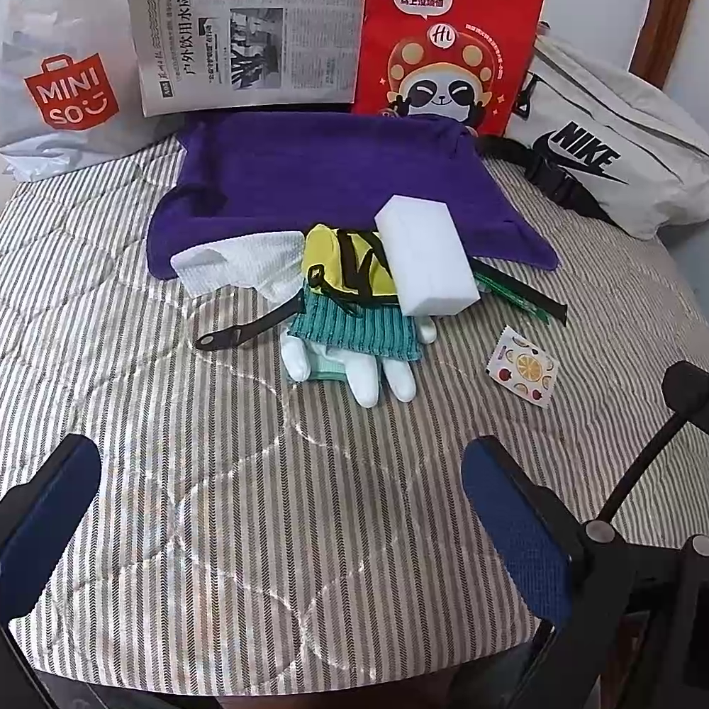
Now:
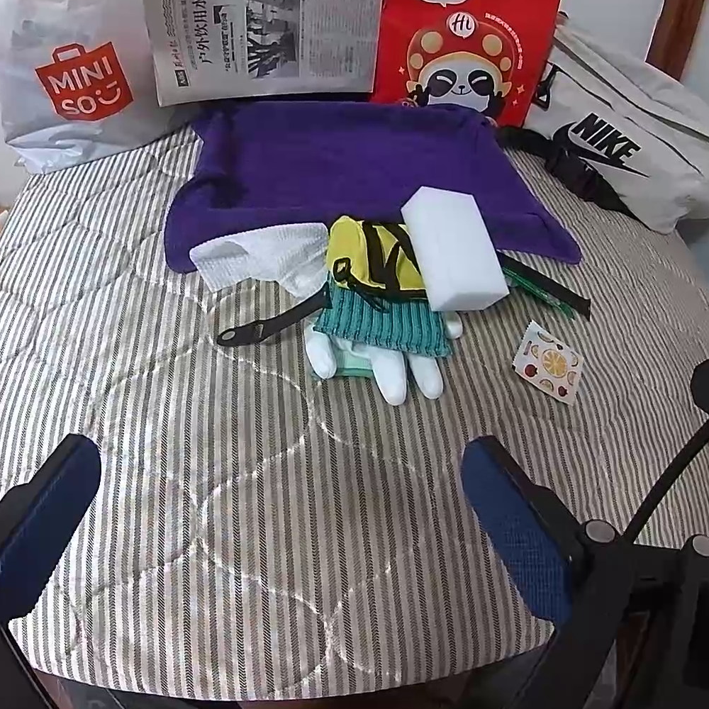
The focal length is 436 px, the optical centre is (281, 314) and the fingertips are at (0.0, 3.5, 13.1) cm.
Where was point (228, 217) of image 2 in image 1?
[209, 225]
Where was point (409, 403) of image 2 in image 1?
[382, 405]
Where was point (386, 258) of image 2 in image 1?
[359, 264]
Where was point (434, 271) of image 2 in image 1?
[407, 277]
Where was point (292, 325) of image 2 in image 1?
[268, 330]
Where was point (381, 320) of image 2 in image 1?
[354, 324]
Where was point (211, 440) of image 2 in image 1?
[189, 441]
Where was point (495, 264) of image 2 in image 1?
[466, 270]
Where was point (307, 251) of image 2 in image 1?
[284, 259]
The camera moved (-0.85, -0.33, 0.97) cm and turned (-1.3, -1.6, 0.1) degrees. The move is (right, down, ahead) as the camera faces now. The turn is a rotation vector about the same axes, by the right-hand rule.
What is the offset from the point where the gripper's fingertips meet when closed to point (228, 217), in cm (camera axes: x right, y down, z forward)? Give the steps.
Same point in image 1: (209, 225)
Lens distortion: small
Corrected for the turn = (209, 225) rotated by (1.3, 1.6, -0.1) degrees = (221, 215)
Disparity in x = 221 - 228 = -7 px, too small to triangulate
Estimated depth: about 35.6 cm
Right of the camera: about -4.4 cm
Down from the camera: about -8.1 cm
From the fingertips = (right, down, depth) - fingertips = (-4.4, -8.1, 35.6) - (0.0, 3.5, 13.1) = (-4.4, -11.6, 22.5) cm
Would closing now pinch that exact spot? no
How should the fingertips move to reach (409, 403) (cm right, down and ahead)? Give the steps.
Same point in image 1: (382, 405)
Lens distortion: too large to triangulate
Estimated depth: about 29.5 cm
Right of the camera: about 9.0 cm
Down from the camera: about 6.3 cm
From the fingertips = (right, down, depth) - fingertips = (9.0, 6.3, 29.5) - (0.0, 3.5, 13.1) = (9.0, 2.8, 16.4) cm
Would closing now pinch that exact spot? no
